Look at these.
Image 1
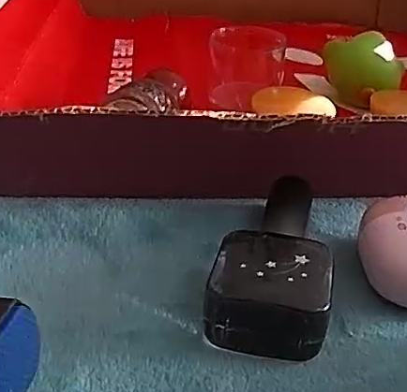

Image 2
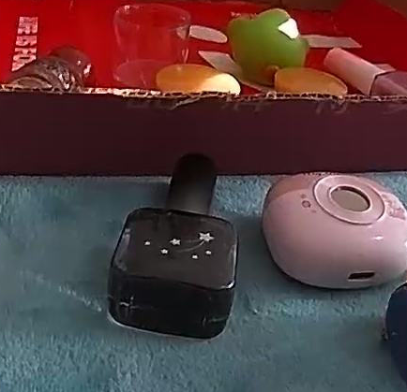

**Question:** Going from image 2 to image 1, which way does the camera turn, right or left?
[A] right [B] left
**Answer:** [B] left

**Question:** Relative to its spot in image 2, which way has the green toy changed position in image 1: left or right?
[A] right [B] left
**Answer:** [A] right

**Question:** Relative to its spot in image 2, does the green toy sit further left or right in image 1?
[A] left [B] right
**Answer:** [B] right

